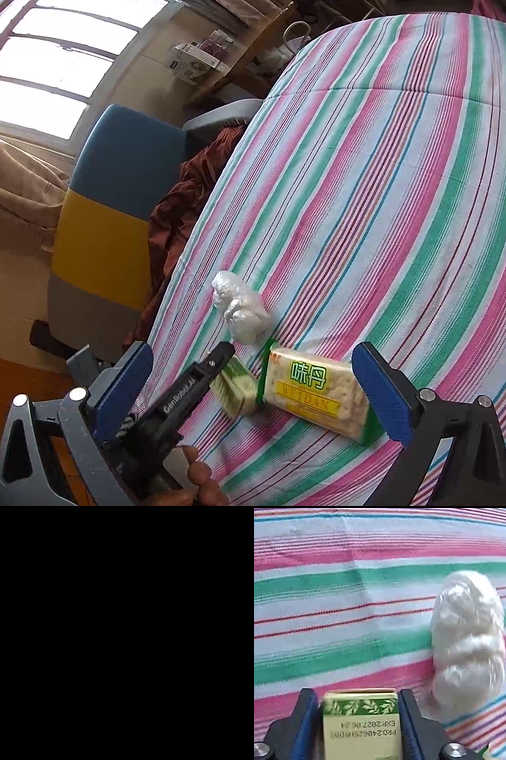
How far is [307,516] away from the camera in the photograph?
17.3 centimetres

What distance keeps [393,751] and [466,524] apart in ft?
0.699

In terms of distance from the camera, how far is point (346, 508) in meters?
0.189

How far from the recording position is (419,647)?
0.534ft

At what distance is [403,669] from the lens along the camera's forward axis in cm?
15.3

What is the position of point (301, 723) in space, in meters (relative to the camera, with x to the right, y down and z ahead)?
(-0.027, 0.032, 0.094)

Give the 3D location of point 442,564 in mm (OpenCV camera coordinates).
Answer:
(47, -50, 200)

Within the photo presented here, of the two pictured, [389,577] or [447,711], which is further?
[389,577]

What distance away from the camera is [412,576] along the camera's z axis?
0.183m

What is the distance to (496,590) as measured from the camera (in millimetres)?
213

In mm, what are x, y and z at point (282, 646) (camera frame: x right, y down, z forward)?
(-48, 7, 134)

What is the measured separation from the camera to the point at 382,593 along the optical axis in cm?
16.9

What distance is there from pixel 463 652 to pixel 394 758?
0.194 feet

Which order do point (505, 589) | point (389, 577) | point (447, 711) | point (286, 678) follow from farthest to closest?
point (505, 589) > point (389, 577) > point (447, 711) > point (286, 678)

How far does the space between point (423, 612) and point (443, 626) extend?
0.037 m

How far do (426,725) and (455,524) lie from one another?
193 mm

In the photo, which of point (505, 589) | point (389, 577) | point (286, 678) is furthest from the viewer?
point (505, 589)

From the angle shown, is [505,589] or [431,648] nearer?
[431,648]

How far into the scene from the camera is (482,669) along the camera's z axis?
5.19 inches

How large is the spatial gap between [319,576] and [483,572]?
0.437 ft

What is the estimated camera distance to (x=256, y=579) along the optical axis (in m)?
0.142

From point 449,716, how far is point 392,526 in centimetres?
13.8

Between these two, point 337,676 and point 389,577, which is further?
point 389,577
